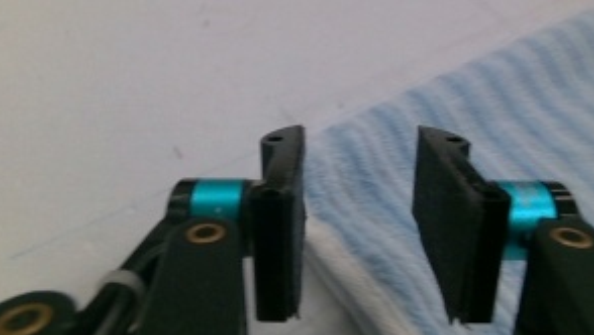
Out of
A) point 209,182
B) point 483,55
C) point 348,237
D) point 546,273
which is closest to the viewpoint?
point 546,273

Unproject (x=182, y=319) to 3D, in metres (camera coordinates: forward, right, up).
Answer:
(0.054, -0.013, -0.018)

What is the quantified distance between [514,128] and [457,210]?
0.412 ft

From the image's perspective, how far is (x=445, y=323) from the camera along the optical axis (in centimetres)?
12.9

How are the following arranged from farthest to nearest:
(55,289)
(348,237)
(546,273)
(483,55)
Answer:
(483,55)
(348,237)
(55,289)
(546,273)

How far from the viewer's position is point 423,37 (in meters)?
0.213

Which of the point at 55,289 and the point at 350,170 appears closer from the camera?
the point at 55,289

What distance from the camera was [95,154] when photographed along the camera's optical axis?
5.76 inches

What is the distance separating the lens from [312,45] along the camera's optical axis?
19.6cm

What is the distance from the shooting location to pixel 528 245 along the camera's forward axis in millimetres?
76

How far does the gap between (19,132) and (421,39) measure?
17.3 cm

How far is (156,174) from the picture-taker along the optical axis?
0.145 m

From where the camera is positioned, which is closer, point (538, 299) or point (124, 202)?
point (538, 299)

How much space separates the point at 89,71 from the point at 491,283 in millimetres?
156

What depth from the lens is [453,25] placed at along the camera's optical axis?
224mm

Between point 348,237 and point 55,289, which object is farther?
point 348,237

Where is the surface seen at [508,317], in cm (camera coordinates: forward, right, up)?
(11.7, 5.7, -4.0)

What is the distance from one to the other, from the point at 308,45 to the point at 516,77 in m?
0.098

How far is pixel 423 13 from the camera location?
226 millimetres

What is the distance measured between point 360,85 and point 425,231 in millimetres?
101

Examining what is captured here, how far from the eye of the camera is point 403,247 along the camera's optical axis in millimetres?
141

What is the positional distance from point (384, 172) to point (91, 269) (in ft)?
0.317

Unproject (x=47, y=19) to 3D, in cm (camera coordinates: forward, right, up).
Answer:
(18.1, -10.2, 6.1)
